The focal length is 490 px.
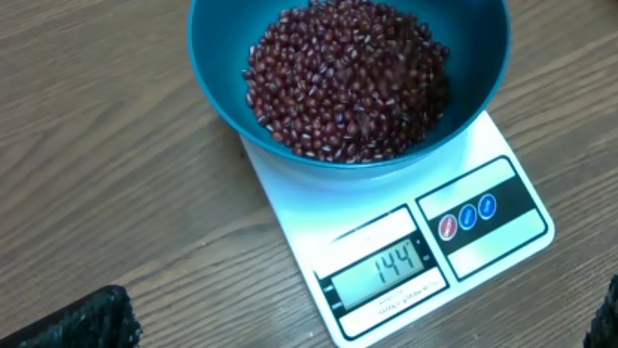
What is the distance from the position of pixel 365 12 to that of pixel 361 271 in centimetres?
15.9

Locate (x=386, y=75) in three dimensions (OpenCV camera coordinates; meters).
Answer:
(0.046, -0.059, 0.282)

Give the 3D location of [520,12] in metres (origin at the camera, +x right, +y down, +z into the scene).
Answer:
(0.166, -0.127, 0.355)

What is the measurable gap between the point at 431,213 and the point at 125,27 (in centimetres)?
26.6

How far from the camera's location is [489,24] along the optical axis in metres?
0.256

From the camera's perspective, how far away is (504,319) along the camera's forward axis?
0.284m

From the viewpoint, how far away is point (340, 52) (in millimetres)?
286

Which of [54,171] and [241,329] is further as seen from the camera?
[54,171]

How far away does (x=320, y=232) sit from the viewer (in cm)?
29.1

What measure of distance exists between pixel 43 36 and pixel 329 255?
273 mm

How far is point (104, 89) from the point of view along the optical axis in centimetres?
36.0

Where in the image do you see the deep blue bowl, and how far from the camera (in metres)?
(216, 39), 0.272 metres

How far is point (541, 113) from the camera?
0.325m

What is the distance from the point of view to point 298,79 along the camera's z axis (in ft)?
0.935

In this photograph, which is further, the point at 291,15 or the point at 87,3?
the point at 87,3

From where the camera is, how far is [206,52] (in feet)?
0.845

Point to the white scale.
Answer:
[304, 217]

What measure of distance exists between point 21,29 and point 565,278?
42.3cm

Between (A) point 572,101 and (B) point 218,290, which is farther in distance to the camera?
(A) point 572,101
